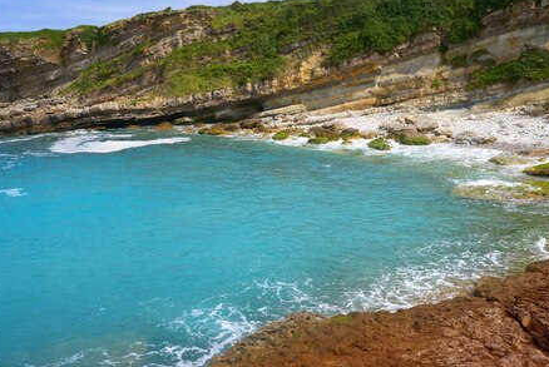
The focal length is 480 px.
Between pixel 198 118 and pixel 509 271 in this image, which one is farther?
pixel 198 118

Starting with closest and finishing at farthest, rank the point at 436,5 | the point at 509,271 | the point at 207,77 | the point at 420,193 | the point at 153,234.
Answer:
the point at 509,271 < the point at 153,234 < the point at 420,193 < the point at 436,5 < the point at 207,77

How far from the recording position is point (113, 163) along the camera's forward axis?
1154 inches

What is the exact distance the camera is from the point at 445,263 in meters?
12.7

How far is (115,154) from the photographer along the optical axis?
32333 mm

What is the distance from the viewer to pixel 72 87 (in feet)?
180

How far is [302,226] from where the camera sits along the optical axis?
1651 cm

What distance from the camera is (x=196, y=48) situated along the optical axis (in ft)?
163

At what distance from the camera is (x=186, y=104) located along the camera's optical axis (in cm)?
4467

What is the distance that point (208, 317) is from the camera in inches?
430

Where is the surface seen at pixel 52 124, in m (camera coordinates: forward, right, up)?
(46.82, -21.74, 5.80)

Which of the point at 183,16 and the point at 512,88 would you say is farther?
the point at 183,16

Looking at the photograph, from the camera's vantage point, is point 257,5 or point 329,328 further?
point 257,5

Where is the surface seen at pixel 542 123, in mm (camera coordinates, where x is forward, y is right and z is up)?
(28421, 16196, 3650)

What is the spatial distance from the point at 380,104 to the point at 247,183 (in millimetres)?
20451

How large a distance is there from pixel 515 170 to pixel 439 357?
16.3 metres

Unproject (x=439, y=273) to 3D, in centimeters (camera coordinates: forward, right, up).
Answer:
(1210, 416, -226)

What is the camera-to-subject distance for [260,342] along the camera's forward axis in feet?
30.7

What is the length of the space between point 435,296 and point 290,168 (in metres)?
15.4

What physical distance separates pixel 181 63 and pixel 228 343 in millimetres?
41590

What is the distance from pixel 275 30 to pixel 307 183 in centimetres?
3070

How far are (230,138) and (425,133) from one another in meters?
14.8

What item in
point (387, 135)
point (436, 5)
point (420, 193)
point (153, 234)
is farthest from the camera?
point (436, 5)
